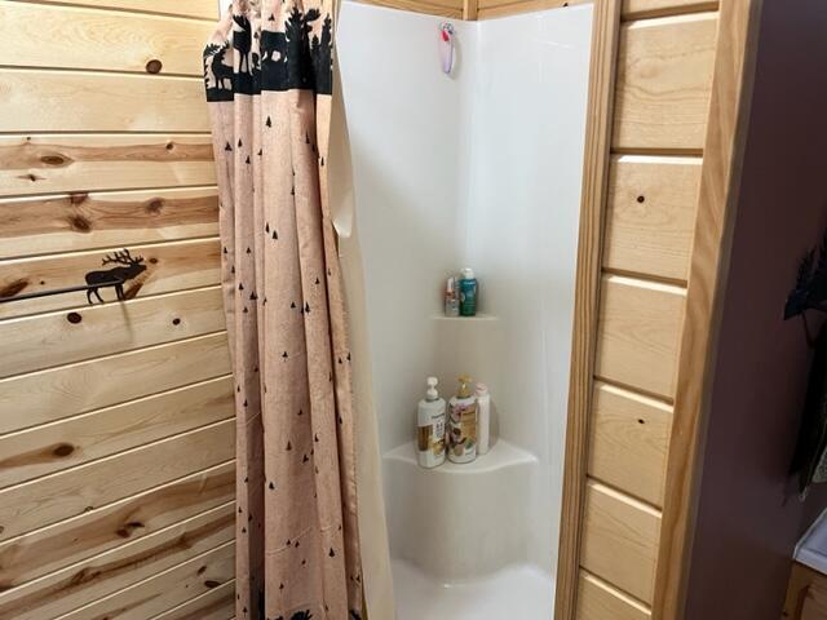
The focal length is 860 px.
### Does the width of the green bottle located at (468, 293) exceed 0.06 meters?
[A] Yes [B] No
B

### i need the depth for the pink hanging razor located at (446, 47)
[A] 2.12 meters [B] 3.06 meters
A

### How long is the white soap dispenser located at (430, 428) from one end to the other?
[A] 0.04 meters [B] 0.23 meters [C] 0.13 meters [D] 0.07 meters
B

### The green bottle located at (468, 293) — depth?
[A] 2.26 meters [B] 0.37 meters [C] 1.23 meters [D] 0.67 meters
A

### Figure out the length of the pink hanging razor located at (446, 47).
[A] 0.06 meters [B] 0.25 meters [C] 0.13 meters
C

